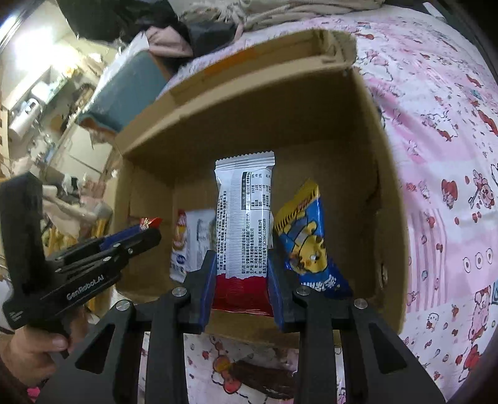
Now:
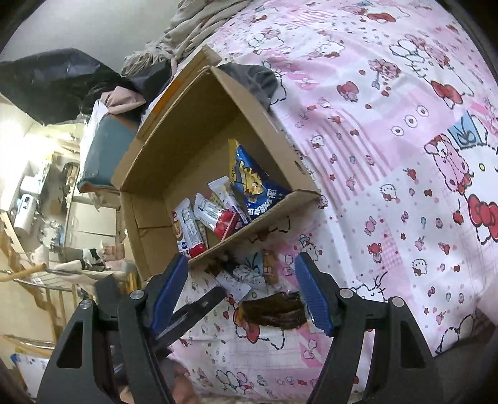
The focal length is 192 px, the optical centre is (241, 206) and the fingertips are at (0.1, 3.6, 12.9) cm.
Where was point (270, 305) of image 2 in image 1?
[267, 376]
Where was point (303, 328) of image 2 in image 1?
[289, 400]
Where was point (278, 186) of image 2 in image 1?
[341, 277]
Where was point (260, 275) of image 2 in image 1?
[271, 347]
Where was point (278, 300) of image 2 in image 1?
[279, 375]
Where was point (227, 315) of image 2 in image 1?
[206, 356]
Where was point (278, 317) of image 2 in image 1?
[269, 388]
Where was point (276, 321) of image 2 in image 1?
[266, 390]
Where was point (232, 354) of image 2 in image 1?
[200, 392]
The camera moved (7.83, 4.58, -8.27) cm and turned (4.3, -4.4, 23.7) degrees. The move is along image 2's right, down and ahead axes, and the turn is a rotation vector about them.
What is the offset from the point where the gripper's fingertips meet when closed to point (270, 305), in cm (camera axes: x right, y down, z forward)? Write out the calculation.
Match in image 1: (267, 376)
Lens distortion: too large to triangulate
Depth by eye ≈ 20.9 cm
Right of the camera ≈ 3.6 cm
Down from the camera ≈ 12.0 cm
From the fingertips = (right, down, depth) - fingertips = (3.6, 12.0, 20.9) - (0.1, 3.6, 12.9) = (3.5, 8.4, 8.0) cm
Between the fingers? no
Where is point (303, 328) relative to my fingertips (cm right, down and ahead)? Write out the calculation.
Match in image 1: (289, 400)
Lens distortion: too large to triangulate
Depth by eye ≈ 18.3 cm
Right of the camera ≈ 7.3 cm
Down from the camera ≈ 14.2 cm
From the fingertips = (right, down, depth) - fingertips = (7.3, 14.2, 18.3) - (0.1, 3.6, 12.9) = (7.2, 10.6, 5.4) cm
Between the fingers? no
